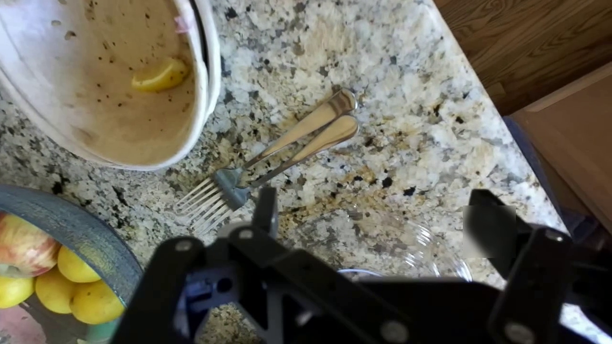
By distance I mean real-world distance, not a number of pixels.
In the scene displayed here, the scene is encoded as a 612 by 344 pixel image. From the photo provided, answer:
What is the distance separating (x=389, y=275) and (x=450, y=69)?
0.711 ft

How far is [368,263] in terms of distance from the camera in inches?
14.63

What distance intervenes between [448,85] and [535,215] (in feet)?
0.466

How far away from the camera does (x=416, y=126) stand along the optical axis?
0.294m

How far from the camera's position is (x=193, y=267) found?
100mm

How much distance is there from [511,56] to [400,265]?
3.337ft

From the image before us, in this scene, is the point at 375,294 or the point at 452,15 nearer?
the point at 375,294

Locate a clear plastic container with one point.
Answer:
(382, 246)

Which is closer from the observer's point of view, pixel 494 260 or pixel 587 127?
pixel 494 260

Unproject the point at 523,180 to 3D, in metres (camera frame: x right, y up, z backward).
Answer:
(0.181, -0.006, -0.295)

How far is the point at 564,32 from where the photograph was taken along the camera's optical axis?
3.395 ft

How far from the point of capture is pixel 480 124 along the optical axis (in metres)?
0.282

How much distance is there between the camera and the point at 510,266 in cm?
12.9

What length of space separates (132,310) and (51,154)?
41.3 centimetres

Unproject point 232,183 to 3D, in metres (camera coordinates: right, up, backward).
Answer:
(-0.077, -0.011, -0.355)

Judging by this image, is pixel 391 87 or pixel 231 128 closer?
pixel 391 87

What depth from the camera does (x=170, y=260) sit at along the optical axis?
3.93 inches

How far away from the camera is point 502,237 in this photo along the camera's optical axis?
0.431 ft
